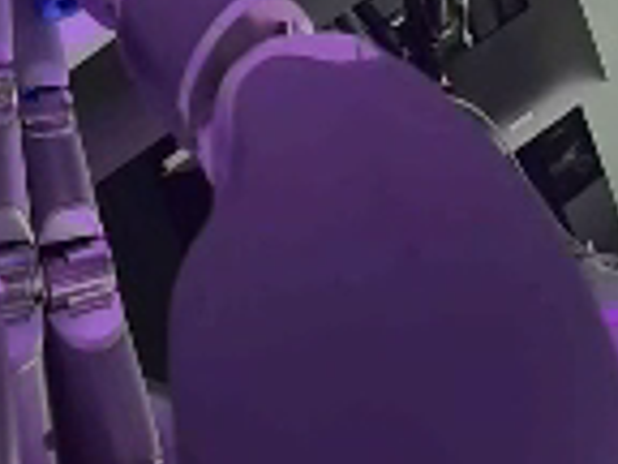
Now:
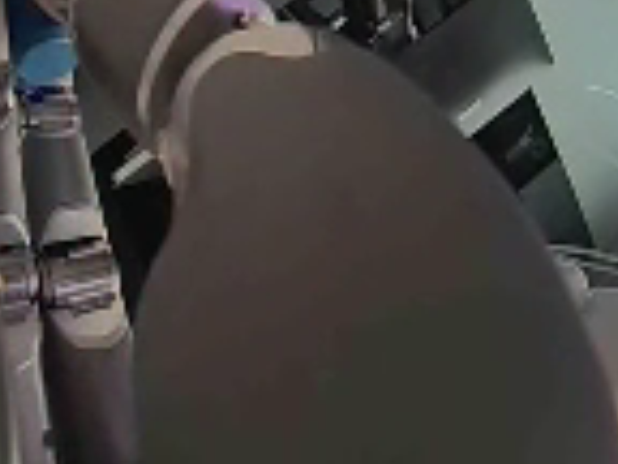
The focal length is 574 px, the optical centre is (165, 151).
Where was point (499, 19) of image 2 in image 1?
[553, 32]
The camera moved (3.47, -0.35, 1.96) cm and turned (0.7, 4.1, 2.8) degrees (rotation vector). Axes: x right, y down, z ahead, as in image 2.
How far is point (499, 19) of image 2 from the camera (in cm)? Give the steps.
In image 1: (553, 32)
Lens distortion: too large to triangulate
Depth by eye ≈ 140.7 cm
